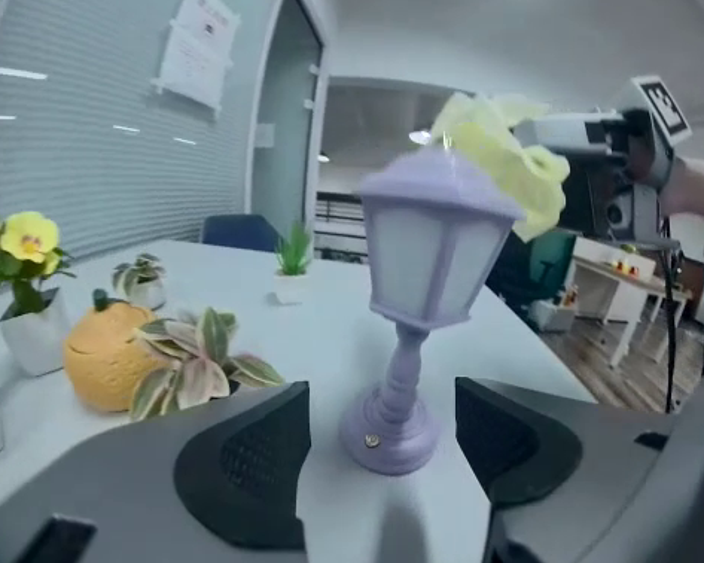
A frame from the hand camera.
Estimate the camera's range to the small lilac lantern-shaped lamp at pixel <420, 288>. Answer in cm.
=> 8.9 centimeters
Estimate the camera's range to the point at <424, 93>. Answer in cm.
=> 174.9 centimeters
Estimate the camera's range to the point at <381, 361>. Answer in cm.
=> 24.0 centimeters
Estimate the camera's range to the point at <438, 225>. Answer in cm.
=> 7.4 centimeters
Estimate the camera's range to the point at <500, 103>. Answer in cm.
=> 12.6 centimeters
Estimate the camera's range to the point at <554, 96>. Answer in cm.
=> 128.4 centimeters
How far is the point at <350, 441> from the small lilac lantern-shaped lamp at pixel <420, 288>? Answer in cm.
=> 12.5 centimeters
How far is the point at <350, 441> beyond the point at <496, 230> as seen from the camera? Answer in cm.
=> 6.1 centimeters
